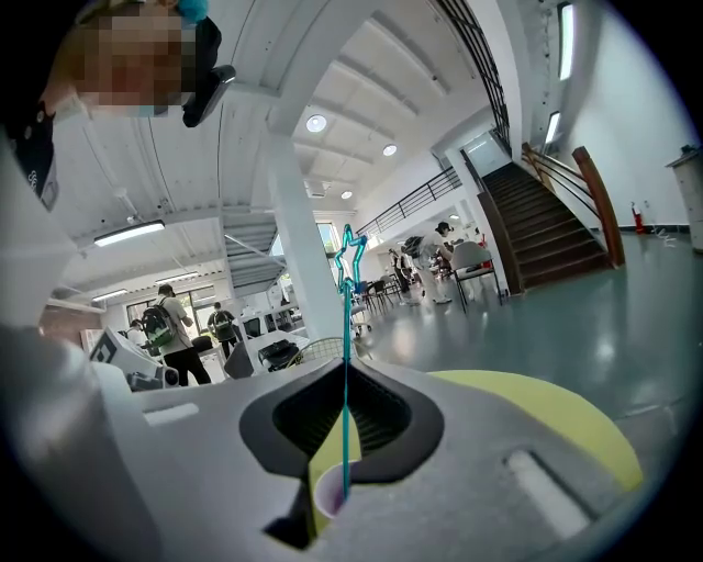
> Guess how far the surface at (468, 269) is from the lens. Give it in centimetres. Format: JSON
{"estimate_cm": 181.8}
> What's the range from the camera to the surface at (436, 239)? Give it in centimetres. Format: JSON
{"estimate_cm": 257.3}
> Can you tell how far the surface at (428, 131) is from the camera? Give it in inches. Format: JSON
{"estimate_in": 179.5}
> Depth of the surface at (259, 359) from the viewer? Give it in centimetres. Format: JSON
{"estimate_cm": 110.1}
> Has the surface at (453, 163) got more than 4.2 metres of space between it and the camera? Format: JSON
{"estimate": false}
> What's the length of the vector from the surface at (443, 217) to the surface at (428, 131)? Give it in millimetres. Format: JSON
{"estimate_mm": 3339}
